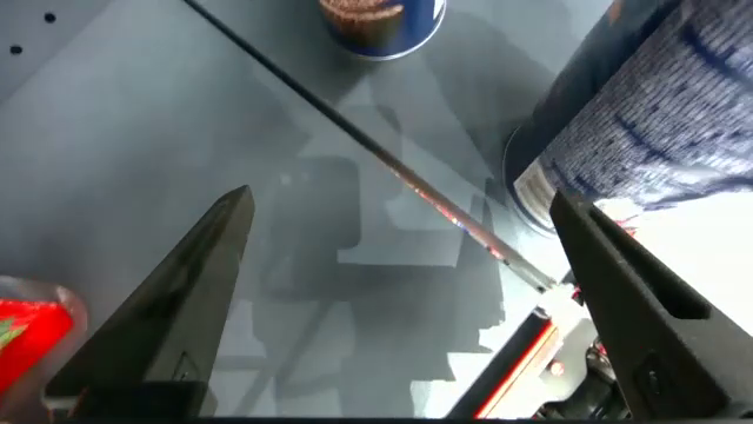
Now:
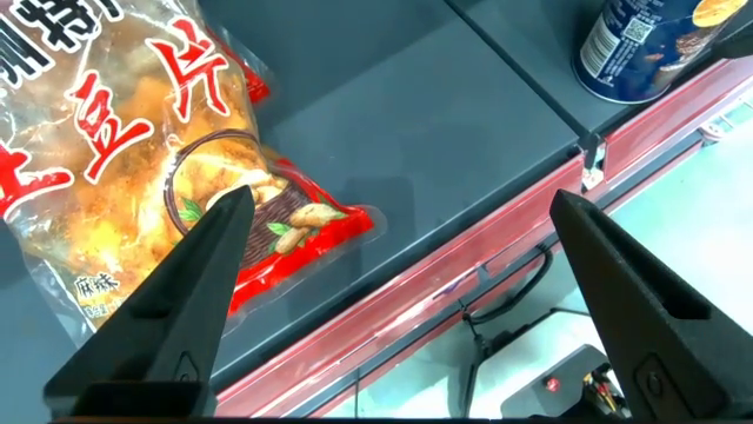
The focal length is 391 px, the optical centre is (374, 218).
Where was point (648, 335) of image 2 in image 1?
on the gripper
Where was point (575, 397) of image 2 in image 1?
[582, 374]
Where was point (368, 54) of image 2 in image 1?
hidden
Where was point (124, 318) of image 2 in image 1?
on the gripper
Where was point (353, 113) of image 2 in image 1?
hidden
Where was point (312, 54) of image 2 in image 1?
[127, 246]
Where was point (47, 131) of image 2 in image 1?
out of view
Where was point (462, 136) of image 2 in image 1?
[374, 339]
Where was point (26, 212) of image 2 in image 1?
out of view
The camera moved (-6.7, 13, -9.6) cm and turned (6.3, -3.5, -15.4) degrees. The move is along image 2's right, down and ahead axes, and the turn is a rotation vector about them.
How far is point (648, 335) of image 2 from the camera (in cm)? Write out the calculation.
Match in image 1: it moves with the camera, so can't triangulate
Depth by eye ≈ 8.4 cm
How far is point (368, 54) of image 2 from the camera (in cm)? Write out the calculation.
Match in image 1: hidden, so can't triangulate
Depth by eye ≈ 29.6 cm
